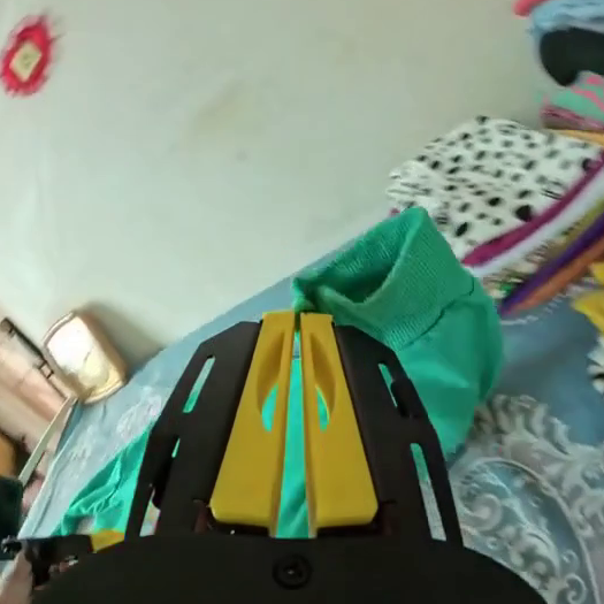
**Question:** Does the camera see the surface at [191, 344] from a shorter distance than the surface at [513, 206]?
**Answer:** no

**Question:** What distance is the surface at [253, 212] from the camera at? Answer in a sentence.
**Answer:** Looking through the camera, the surface at [253, 212] is about 1109 mm away.

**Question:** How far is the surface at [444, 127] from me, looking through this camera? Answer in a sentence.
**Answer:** The distance from the camera to the surface at [444, 127] is 909 mm.

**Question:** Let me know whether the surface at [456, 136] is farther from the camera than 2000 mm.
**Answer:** no

